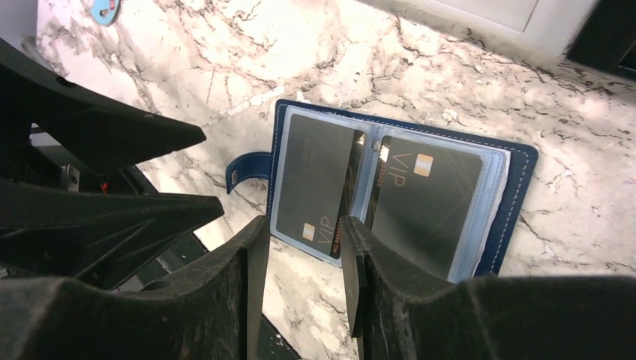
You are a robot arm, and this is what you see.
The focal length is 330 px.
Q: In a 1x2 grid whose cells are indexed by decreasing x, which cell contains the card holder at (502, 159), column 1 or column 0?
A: column 0
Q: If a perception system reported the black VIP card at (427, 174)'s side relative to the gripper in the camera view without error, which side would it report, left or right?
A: right
